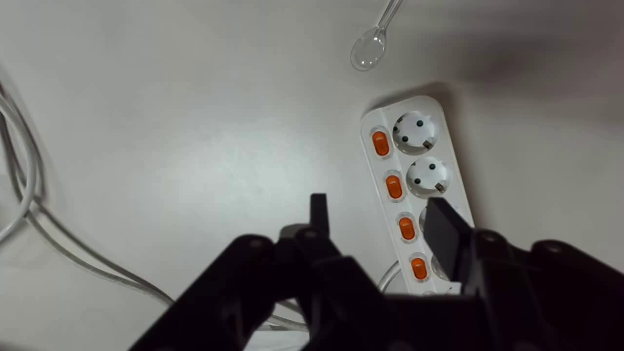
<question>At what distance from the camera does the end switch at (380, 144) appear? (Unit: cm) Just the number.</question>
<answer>31.7</answer>
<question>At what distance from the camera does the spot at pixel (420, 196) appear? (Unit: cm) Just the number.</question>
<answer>32.8</answer>
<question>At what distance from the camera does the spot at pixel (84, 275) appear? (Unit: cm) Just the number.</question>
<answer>44.0</answer>
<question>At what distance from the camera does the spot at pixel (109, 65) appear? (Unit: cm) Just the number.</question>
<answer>36.6</answer>
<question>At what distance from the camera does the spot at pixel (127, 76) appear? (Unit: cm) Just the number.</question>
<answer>36.8</answer>
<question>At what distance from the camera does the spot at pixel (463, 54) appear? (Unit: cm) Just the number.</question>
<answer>32.9</answer>
